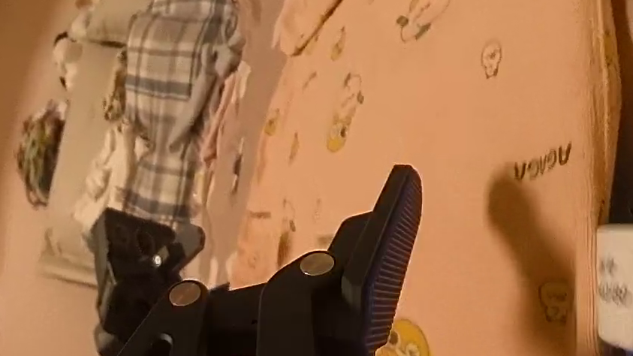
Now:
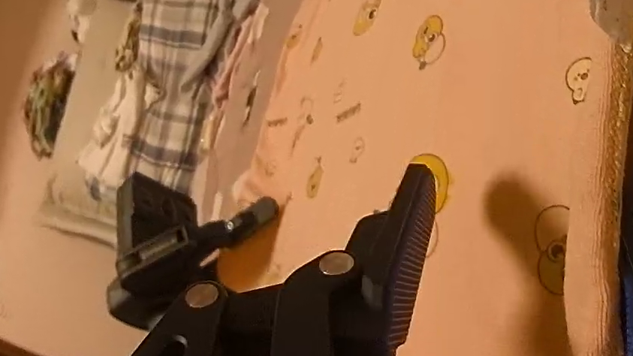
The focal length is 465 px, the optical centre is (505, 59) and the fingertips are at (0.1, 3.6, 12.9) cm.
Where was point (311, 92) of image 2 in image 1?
[292, 197]
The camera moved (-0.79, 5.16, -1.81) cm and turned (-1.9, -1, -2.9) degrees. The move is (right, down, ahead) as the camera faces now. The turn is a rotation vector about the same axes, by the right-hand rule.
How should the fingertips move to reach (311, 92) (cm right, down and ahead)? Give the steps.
In image 1: (292, 197)
Lens distortion: too large to triangulate
Estimated depth ≈ 30.0 cm
Right of the camera ≈ -13.3 cm
Down from the camera ≈ 2.3 cm
From the fingertips = (right, down, depth) − fingertips = (-13.3, 2.3, 30.0) − (0.1, 3.6, 12.9) = (-13.4, -1.3, 17.1) cm
Between the fingers? no
